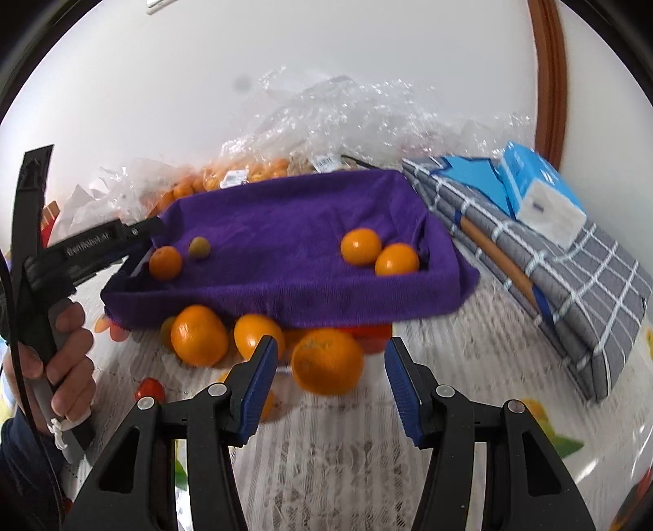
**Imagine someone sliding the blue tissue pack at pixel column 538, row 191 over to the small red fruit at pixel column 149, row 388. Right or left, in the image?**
left

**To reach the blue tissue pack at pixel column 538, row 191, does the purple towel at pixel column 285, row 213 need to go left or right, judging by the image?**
right

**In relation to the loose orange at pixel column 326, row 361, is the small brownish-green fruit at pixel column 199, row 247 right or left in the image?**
left

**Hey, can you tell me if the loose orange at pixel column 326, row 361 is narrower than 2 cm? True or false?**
False

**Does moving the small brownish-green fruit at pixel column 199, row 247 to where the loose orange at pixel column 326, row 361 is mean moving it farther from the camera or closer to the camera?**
closer

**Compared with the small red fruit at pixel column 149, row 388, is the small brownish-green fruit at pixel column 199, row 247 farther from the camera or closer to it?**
farther

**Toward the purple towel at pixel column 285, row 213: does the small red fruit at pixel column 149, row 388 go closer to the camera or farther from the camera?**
farther

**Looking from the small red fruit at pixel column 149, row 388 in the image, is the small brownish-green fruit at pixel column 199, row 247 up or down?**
up

